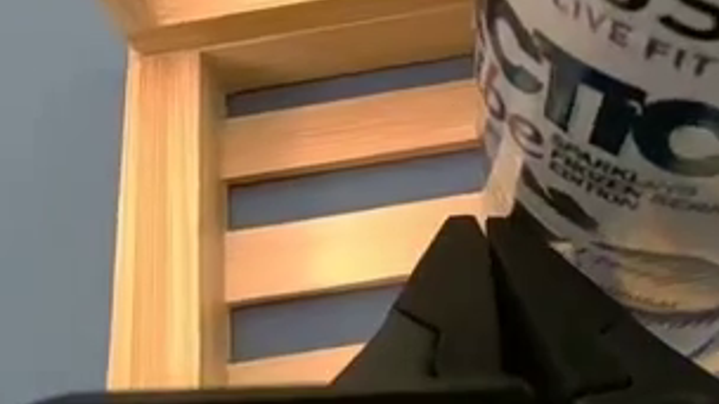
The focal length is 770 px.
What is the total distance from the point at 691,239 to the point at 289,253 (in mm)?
86

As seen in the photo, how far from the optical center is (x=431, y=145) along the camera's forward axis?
16.3 cm

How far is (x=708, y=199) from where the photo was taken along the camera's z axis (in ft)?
0.267

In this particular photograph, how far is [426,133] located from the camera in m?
0.164

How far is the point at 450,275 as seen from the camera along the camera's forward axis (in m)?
0.084

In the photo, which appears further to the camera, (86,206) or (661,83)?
(86,206)

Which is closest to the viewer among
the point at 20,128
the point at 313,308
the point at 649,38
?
the point at 649,38

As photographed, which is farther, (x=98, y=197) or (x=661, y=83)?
(x=98, y=197)

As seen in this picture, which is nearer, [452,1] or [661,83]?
[661,83]

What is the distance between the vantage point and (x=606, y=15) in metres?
0.064

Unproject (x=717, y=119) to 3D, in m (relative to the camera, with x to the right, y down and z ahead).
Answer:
(0.034, -0.008, 0.069)

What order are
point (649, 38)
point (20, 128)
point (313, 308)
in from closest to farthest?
point (649, 38) < point (313, 308) < point (20, 128)

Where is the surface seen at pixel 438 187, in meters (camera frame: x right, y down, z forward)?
(0.017, -0.003, 0.160)

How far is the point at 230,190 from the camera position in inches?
6.63

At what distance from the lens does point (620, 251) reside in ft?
0.314

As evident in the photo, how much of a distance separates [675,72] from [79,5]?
16.8cm

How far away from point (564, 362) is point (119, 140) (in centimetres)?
13.5

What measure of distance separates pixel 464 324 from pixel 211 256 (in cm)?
8.8

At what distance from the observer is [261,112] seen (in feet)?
0.568

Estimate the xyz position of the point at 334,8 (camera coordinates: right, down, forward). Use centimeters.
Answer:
(-0.5, -4.0, 15.6)

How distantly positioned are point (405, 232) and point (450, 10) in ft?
0.156

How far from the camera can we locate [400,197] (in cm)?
16.1

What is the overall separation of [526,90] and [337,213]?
0.084 m
